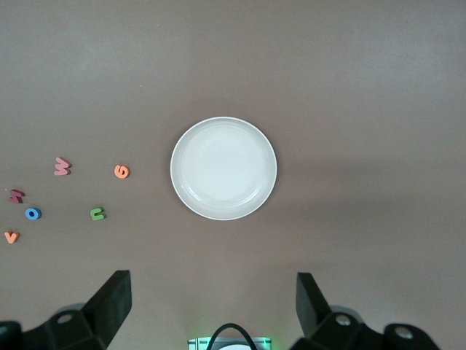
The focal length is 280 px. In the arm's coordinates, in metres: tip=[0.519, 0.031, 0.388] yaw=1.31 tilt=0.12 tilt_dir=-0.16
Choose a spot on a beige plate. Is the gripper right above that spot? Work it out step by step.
Beige plate: at (223, 167)
Spot straight below the gripper: (224, 159)
Error right in the image: about -0.002 m
Error up in the image: about -0.016 m
Image right, in the arm's axes = (cos(yaw), sin(yaw)) = (cos(1.31), sin(1.31)) = (0.258, 0.966)
Image up, in the arm's axes = (-sin(yaw), cos(yaw)) = (-0.966, 0.258)
Move = error right * image right + error up * image up = -0.002 * (0.258, 0.966) + (-0.016) * (-0.966, 0.258) = (0.015, -0.006) m
New position = tip + move = (0.519, 0.031) + (0.015, -0.006) = (0.534, 0.025) m
Distance to move = sqrt(0.015^2 + (-0.006)^2) = 0.016 m
Lined up (within 0.02 m)? 0.016 < 0.02, so yes
